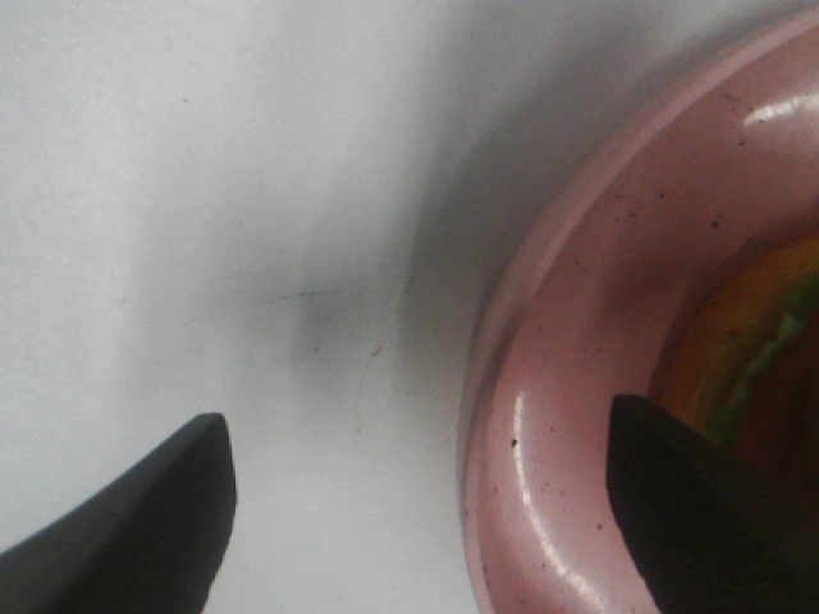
Looking down the gripper's axis, how far ahead of the tips is the pink plate @ (709,179)?
(A) 1.5 inches
(B) 3.3 inches
(A) 1.5 inches
Looking at the wrist camera feed, what's the up/down separation between the pink plate @ (709,179) and the gripper's pointing line?
(A) 1.7 inches up
(B) 1.7 inches down
(A) 1.7 inches up
Horizontally speaking, is the pink plate @ (709,179) right of the tool tip?
(A) Yes
(B) No
(A) Yes
